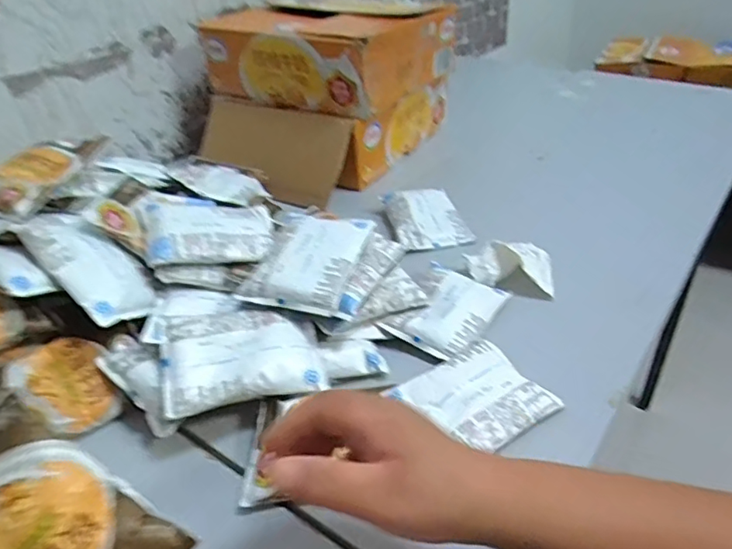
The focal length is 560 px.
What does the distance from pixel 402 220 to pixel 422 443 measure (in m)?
0.463

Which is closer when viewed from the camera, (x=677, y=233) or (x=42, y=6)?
(x=42, y=6)

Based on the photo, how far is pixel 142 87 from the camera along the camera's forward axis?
0.912 meters

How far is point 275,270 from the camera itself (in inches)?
20.58

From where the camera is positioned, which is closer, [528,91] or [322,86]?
[322,86]

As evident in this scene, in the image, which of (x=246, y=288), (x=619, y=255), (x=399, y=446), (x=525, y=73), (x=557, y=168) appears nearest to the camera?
(x=399, y=446)

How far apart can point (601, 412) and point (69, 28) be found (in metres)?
1.768

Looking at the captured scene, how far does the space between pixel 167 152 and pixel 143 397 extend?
24.24 inches

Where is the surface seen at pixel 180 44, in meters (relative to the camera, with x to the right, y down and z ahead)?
(-0.303, -0.377, 0.940)

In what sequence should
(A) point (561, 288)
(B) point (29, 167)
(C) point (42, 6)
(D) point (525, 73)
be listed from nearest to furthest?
(B) point (29, 167) → (C) point (42, 6) → (D) point (525, 73) → (A) point (561, 288)

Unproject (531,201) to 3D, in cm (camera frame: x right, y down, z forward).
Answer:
(44.2, -19.5, 146.8)

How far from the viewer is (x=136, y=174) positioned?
0.633 meters

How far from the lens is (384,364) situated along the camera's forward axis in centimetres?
52.7

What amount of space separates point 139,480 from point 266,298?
0.577 feet

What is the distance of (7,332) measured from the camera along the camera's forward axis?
19.64 inches

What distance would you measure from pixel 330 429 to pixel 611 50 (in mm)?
1899

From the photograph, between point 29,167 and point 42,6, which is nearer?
point 29,167

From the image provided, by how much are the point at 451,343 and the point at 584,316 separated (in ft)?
4.213

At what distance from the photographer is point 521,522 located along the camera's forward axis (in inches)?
11.36

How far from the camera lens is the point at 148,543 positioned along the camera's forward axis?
0.298 metres

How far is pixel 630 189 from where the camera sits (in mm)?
1291

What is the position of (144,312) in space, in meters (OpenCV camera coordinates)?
(-0.198, 0.034, 0.517)

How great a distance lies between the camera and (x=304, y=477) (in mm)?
285
